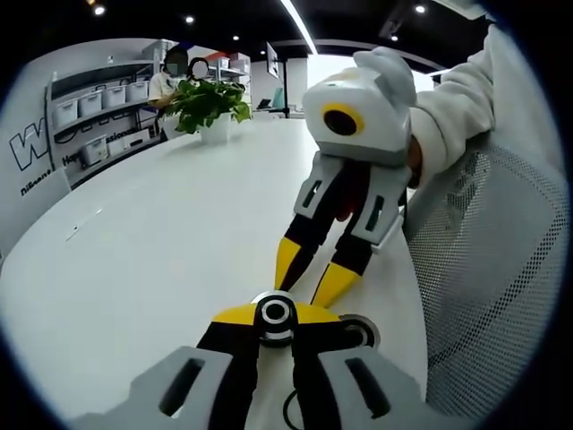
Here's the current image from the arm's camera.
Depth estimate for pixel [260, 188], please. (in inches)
12.9 inches

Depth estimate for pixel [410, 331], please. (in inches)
4.4 inches

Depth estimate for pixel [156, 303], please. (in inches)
5.4 inches

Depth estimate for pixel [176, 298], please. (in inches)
5.7 inches

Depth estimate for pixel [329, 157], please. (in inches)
6.3 inches

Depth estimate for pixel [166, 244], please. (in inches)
8.2 inches

